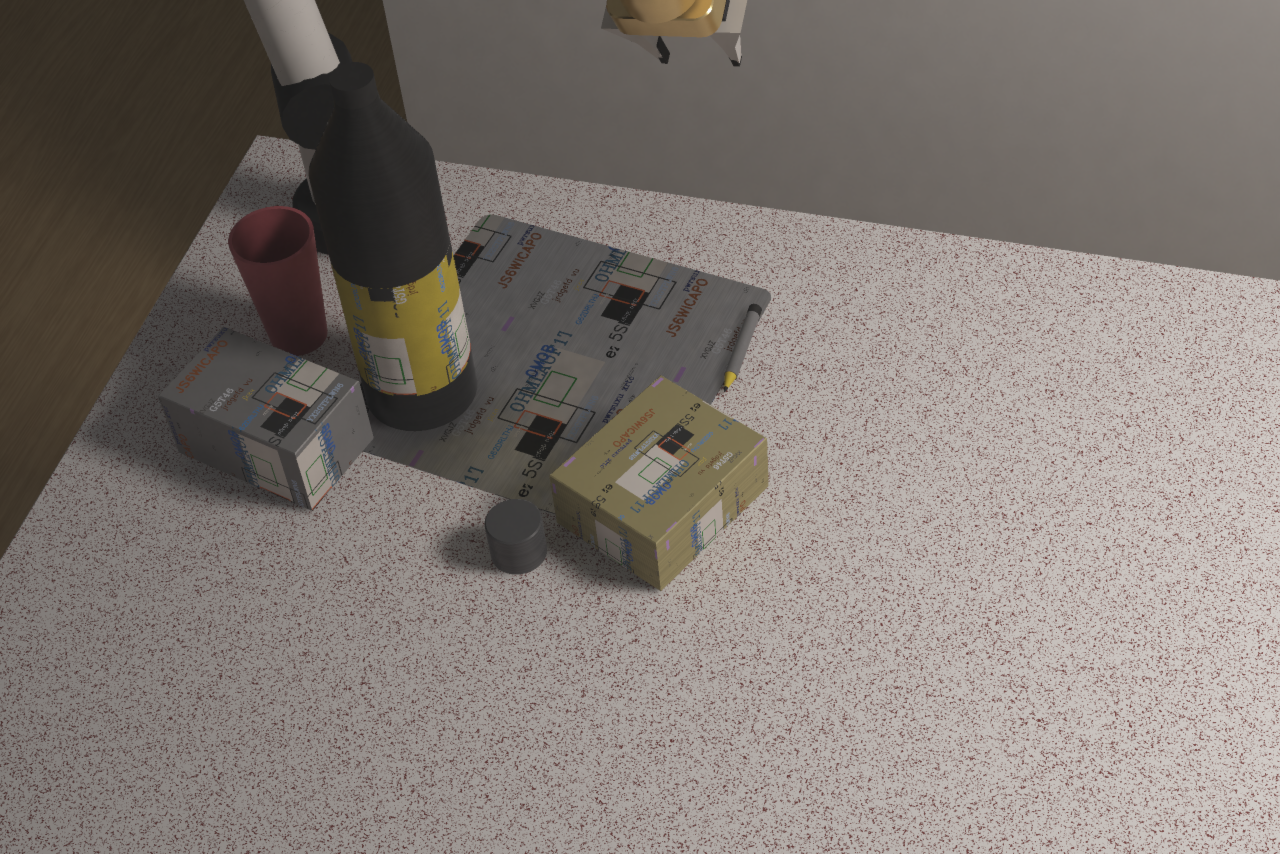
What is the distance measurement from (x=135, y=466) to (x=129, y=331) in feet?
4.191

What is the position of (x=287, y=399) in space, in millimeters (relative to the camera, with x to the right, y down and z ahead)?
(-260, -20, 1487)

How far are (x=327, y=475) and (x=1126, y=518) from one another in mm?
586

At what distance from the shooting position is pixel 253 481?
151.7cm

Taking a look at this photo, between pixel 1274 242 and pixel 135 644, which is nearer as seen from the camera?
pixel 135 644

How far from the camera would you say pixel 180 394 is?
1.498 meters

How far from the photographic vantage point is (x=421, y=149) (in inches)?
54.66

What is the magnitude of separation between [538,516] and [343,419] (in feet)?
0.569

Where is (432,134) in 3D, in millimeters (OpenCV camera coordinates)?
(-224, -316, 2173)

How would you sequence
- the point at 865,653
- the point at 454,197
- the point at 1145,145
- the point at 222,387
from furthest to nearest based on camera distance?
the point at 1145,145 > the point at 454,197 > the point at 222,387 > the point at 865,653

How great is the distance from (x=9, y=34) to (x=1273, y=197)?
2.125 m

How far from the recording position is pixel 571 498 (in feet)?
4.707

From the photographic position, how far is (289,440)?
1460mm

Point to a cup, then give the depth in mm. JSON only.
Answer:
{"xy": [282, 276], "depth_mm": 1533}

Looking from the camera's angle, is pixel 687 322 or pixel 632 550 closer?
pixel 632 550

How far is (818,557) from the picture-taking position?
4.731 feet

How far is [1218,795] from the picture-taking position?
1295mm

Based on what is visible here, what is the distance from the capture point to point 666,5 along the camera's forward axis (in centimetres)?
153.4
